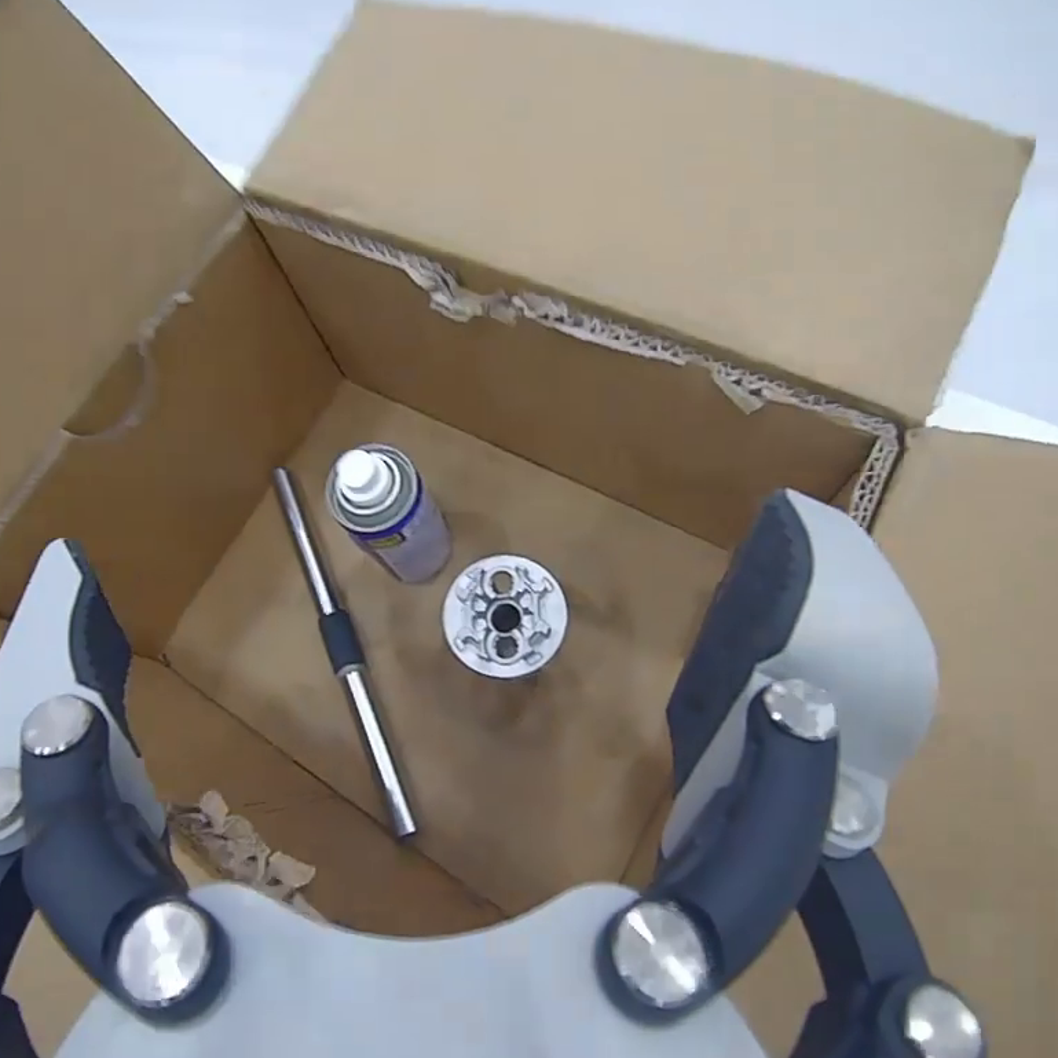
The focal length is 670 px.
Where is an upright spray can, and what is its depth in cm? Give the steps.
Position in the image: (385, 512)
Edges: (349, 536), (428, 493)
Size in pixels = sqrt((428 - 349)^2 + (536 - 493)^2) = 90 px
True size ≈ 4.0 cm
Distance = focal length * true size / size in pixels = 670 * 4.0 / 90 = 29.8 cm
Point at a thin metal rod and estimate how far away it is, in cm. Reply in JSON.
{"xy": [346, 652], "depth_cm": 36.5}
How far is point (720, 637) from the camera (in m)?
0.09
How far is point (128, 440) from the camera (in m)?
0.32
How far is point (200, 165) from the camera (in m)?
0.31
